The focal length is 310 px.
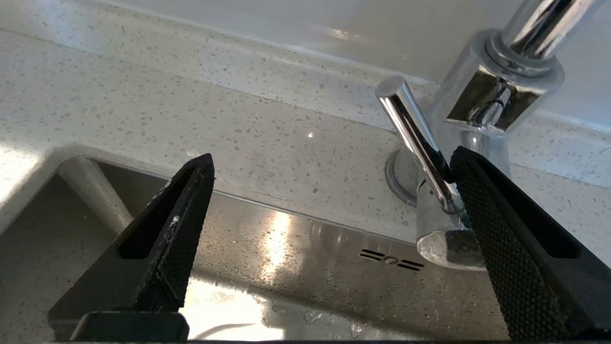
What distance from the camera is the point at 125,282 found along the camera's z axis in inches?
2.57

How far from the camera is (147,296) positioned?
2.61 inches

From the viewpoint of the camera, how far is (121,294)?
6.3 centimetres

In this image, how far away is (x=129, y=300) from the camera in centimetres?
6.2

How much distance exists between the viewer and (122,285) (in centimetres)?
6.4

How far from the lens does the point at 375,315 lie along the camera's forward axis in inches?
13.99
